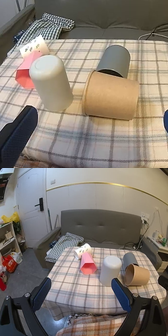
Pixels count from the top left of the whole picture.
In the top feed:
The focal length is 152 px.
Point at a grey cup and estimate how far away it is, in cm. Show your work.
Pixel: (114, 61)
Edges: (101, 57), (129, 63)
Apparent span = √((129 - 101)² + (63 - 57)²) = 29 px
Real span ≈ 6.5 cm
Depth = focal length × real span / apparent span = 152 × 6.5 / 29 = 34.1 cm
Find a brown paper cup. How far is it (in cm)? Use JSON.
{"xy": [110, 96], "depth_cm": 23.9}
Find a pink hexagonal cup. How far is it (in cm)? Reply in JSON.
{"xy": [24, 76], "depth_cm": 33.1}
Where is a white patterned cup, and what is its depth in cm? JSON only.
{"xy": [34, 47], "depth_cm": 41.4}
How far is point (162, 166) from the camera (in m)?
0.19
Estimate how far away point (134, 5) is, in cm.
94.2
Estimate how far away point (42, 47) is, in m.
0.42
